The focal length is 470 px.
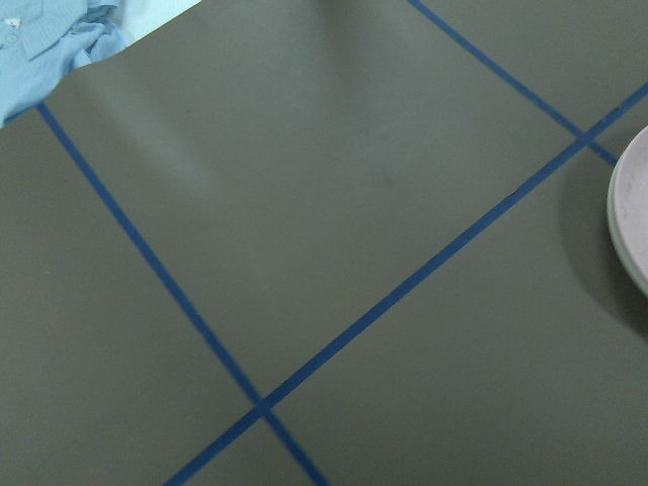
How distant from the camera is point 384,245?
0.431m

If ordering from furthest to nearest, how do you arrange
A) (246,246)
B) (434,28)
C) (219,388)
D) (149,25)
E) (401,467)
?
(149,25) → (434,28) → (246,246) → (219,388) → (401,467)

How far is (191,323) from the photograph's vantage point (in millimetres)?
416

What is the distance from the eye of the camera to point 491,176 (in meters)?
0.449

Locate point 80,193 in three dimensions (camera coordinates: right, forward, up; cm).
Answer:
(-24.1, 46.4, 5.1)

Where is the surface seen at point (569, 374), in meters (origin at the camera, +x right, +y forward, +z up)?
(0.201, 0.385, -0.105)

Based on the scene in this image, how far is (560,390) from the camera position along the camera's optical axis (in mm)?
382

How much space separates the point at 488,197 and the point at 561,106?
129 mm

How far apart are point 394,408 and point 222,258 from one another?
20.0 cm

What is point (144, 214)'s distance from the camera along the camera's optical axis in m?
0.454

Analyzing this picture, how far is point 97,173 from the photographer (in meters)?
0.472

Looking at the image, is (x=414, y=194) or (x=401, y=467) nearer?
(x=401, y=467)

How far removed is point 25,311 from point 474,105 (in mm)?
471

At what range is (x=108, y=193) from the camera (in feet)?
1.520

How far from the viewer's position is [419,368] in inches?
15.49

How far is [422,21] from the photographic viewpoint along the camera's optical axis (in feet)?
1.687

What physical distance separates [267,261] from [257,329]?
0.205 ft

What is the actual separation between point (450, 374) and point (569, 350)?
0.101 meters

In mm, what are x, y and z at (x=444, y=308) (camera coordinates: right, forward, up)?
(105, 409, -54)

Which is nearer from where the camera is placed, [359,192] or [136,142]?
[359,192]

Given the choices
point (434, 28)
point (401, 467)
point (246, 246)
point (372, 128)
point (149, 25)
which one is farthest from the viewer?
point (149, 25)

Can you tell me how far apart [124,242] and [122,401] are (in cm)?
14.4

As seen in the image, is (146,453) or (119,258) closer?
(146,453)
